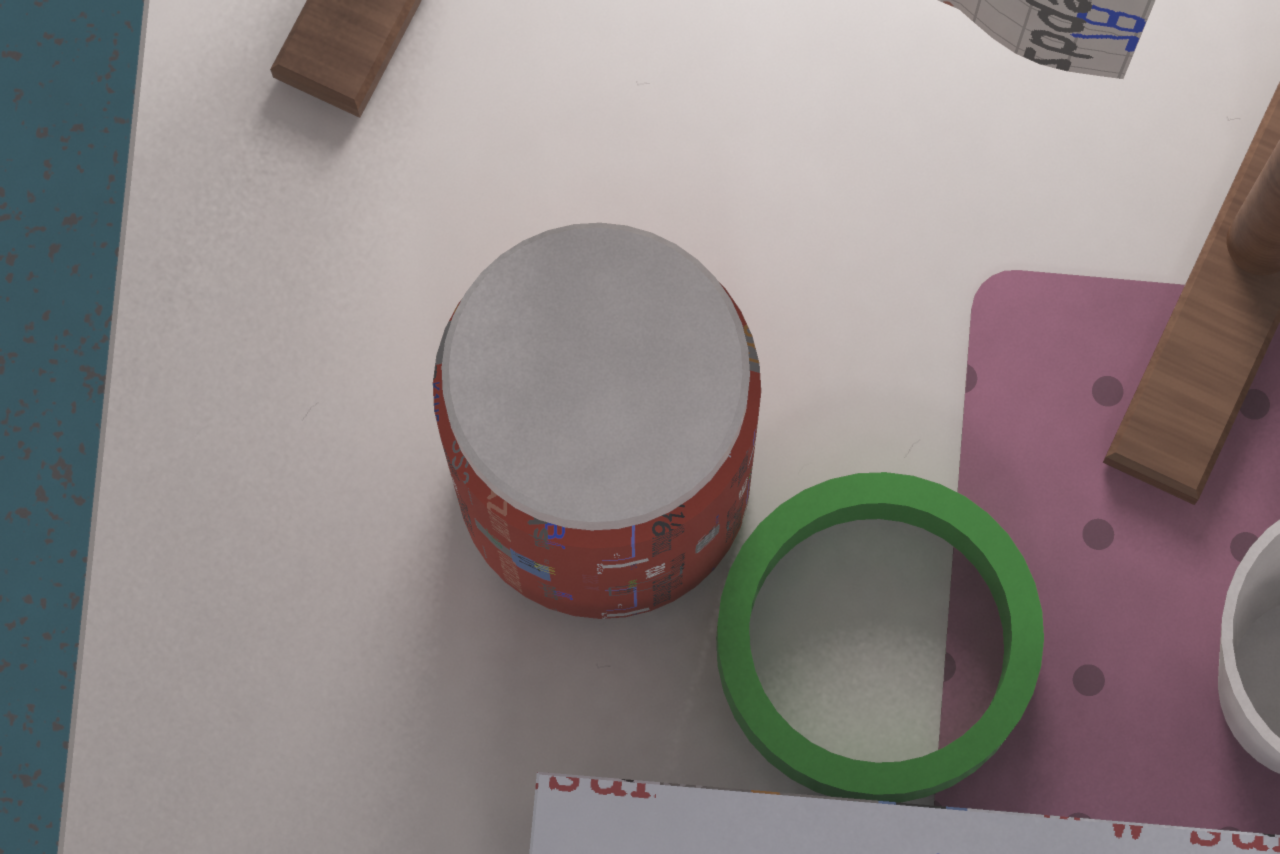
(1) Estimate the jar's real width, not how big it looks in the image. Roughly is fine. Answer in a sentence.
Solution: To grasp the jar, the gripper must open about 0.09 m.
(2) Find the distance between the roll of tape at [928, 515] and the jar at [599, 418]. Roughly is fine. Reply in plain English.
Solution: Straight-line distance, the roll of tape at [928, 515] to the jar at [599, 418]: 0.15 m.
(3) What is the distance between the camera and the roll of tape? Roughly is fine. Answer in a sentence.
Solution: Looking through the camera, the roll of tape is about 1.02 m away.
